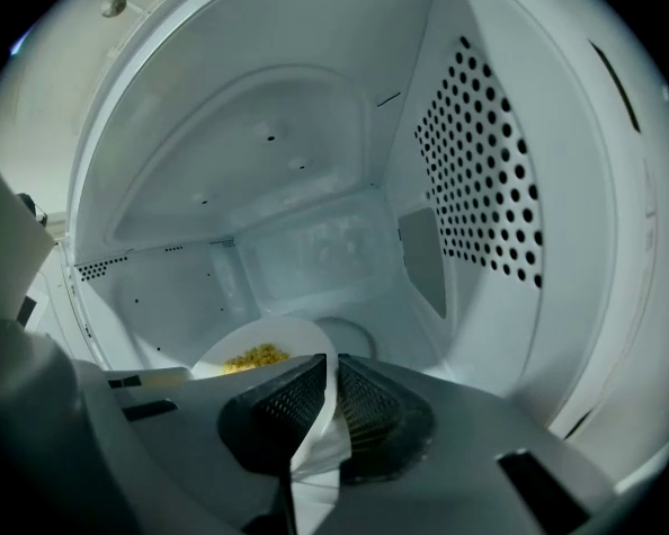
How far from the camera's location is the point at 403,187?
0.124m

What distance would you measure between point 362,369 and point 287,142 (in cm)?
16.5

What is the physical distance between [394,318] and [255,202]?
0.238 m

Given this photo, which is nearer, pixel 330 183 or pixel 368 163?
pixel 368 163

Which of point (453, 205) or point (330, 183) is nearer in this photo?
point (453, 205)

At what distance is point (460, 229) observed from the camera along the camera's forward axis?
6.1 cm

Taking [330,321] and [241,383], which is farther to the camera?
[330,321]

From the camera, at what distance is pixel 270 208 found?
242mm

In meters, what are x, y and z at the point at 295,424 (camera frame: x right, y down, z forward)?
(-0.020, 0.082, 0.069)

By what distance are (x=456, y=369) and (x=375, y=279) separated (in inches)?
8.14

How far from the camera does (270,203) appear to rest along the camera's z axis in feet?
0.740

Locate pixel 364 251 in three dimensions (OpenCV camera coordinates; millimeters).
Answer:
(49, -26, 278)

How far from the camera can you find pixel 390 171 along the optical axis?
0.151 metres

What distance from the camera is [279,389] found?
6.3 cm

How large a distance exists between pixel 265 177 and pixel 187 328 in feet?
0.763

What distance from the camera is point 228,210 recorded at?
0.199 meters

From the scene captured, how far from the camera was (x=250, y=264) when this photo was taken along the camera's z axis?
320mm
